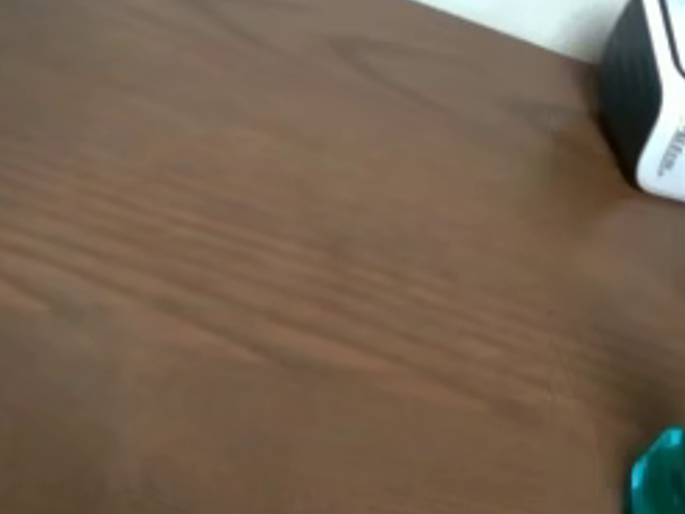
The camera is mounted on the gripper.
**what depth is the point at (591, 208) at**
The point at (591, 208) lies at roughly 47.8 centimetres from the camera.

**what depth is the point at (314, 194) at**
The point at (314, 194) lies at roughly 40.8 centimetres from the camera.

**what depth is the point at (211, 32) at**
The point at (211, 32) lies at roughly 48.3 centimetres from the camera.

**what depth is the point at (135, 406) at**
The point at (135, 406) lies at roughly 29.5 centimetres from the camera.

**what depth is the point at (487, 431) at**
The point at (487, 431) lies at roughly 33.2 centimetres from the camera.

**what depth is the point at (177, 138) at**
The point at (177, 138) lies at roughly 40.6 centimetres from the camera.

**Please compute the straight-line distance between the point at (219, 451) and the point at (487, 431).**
Straight-line distance, the point at (219, 451) to the point at (487, 431): 10.0 centimetres.

